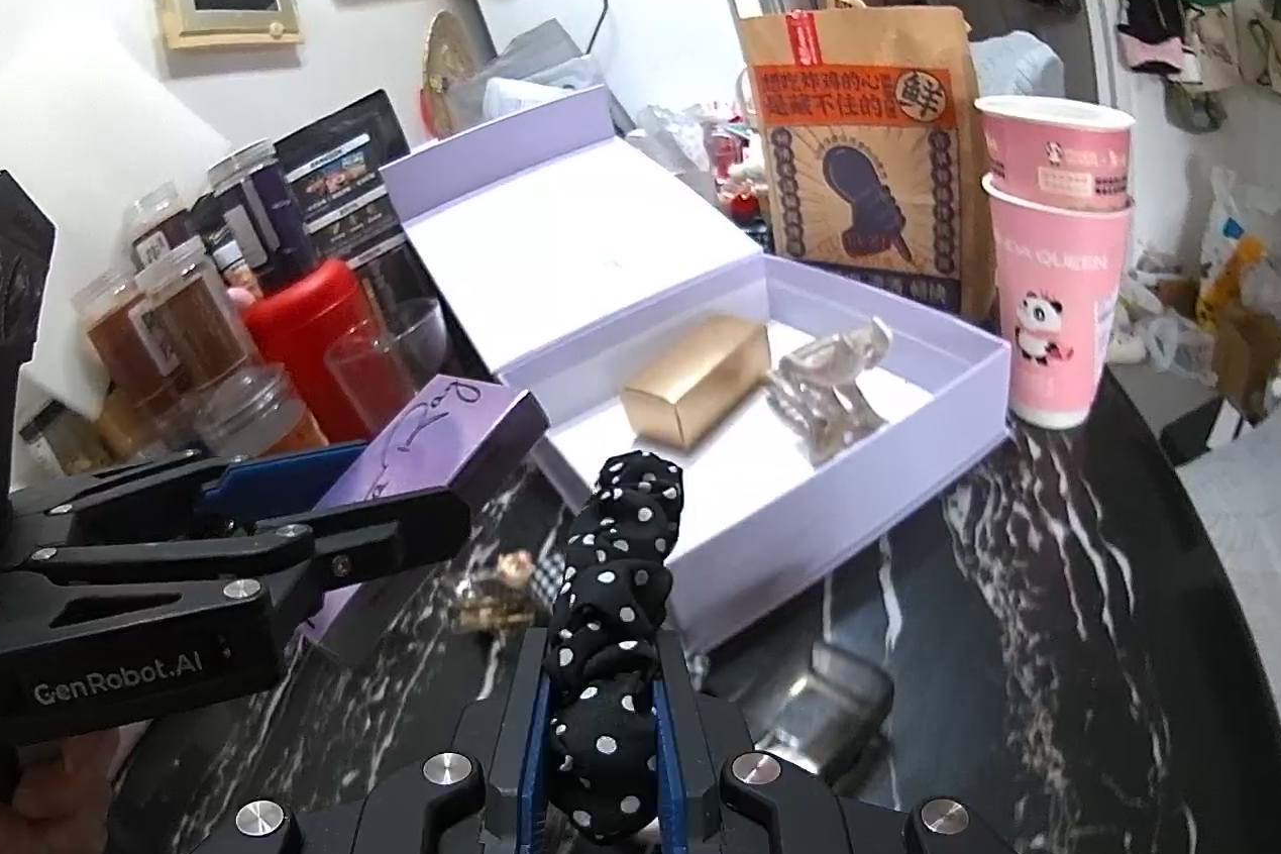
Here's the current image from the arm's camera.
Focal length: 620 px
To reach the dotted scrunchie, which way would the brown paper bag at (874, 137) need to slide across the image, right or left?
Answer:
Left.
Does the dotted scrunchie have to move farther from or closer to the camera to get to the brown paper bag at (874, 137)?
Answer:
Farther.
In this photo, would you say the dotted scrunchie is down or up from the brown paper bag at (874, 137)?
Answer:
Down.
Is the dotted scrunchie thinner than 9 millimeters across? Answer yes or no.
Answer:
No.
